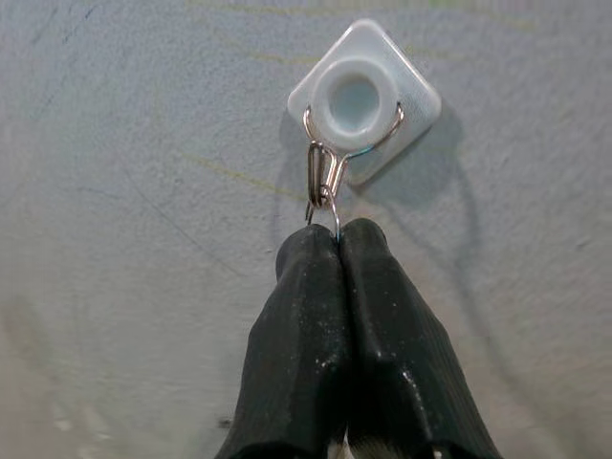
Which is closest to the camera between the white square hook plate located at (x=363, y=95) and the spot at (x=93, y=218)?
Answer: Closer: the white square hook plate located at (x=363, y=95)
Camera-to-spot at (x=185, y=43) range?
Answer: Around 0.17 meters.
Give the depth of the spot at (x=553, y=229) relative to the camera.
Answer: The camera is 0.12 meters from the spot at (x=553, y=229).
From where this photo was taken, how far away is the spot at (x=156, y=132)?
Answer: Approximately 0.18 meters.
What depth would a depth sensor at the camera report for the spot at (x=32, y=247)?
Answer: Around 0.24 meters.
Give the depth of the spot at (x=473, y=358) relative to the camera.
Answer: It's 0.14 meters away.
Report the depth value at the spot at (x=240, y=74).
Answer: About 0.16 meters from the camera.
